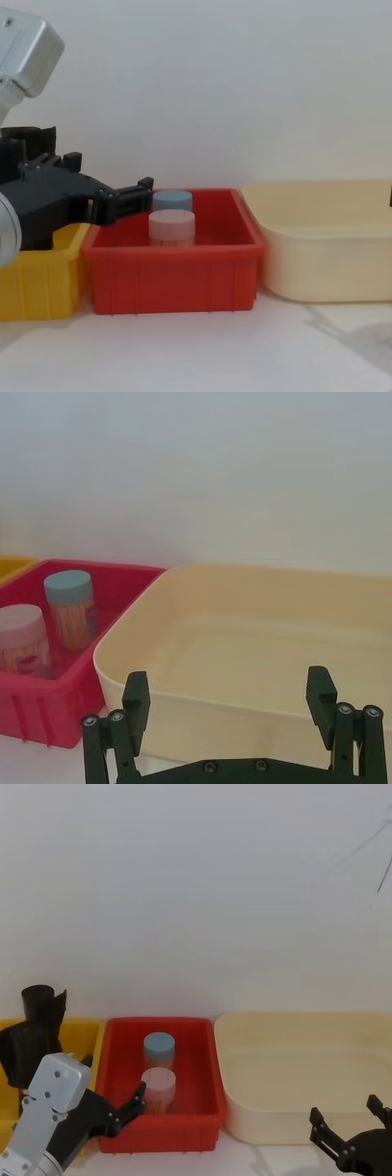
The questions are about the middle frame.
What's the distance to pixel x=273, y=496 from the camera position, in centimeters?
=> It's 44 cm away.
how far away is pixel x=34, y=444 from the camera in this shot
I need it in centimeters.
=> About 48 cm.
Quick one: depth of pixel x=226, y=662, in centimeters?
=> It's about 42 cm away.
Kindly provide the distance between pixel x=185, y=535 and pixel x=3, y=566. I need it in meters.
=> It's about 0.26 m.
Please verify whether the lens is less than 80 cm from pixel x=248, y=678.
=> yes
